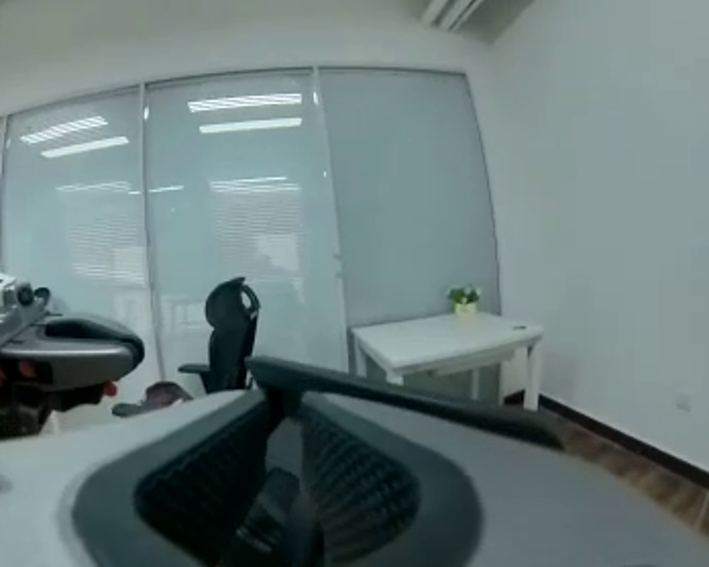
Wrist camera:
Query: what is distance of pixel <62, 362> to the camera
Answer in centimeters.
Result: 15.2 centimeters.
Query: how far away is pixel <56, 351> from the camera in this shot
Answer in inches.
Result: 5.9 inches from the camera.
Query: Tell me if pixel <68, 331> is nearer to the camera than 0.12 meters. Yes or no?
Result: no
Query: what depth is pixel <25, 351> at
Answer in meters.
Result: It's about 0.137 meters away.
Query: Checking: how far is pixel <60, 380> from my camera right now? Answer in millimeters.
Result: Estimated at 154 millimeters.
